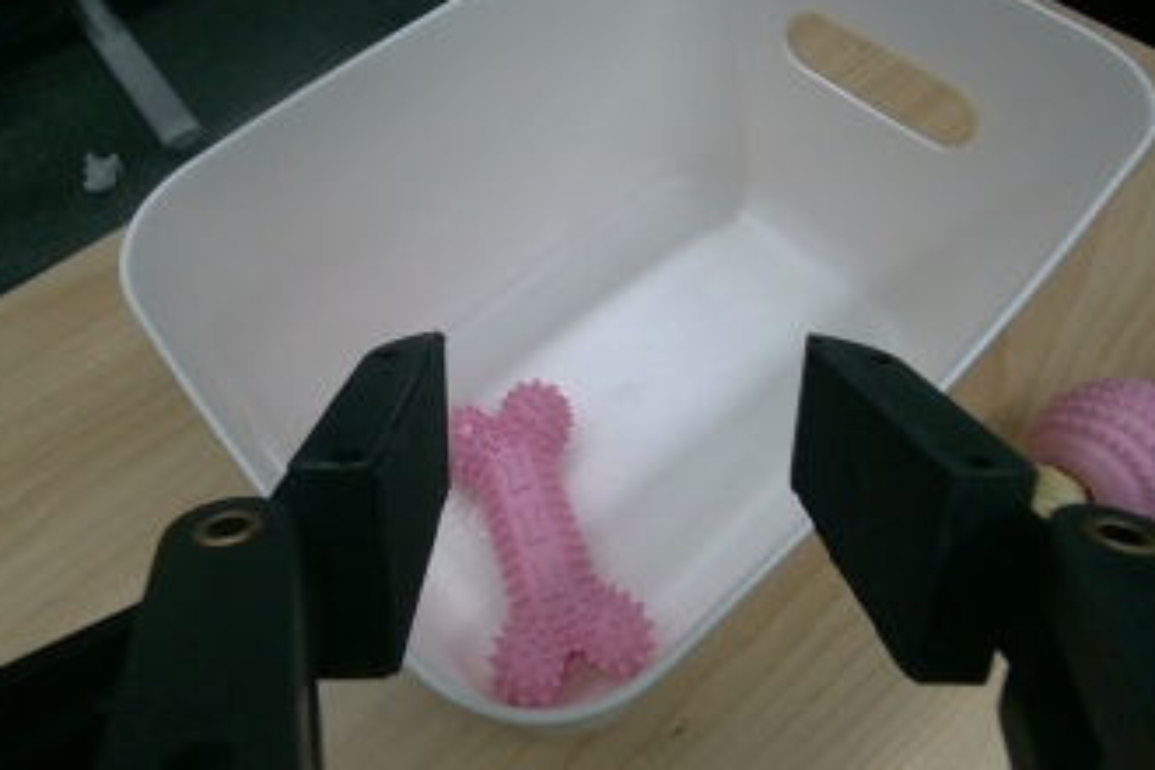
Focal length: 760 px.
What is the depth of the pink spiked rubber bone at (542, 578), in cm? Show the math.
Actual size: about 10.6 cm
Endpoints: (480, 408), (581, 684)
Apparent size = sqrt((581 - 480)^2 + (684 - 408)^2) = 294 px
Depth = focal length * actual size / apparent size = 760 * 10.6 / 294 = 27.4 cm
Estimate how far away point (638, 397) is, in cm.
33.0
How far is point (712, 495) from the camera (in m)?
0.307
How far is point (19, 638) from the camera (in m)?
0.287
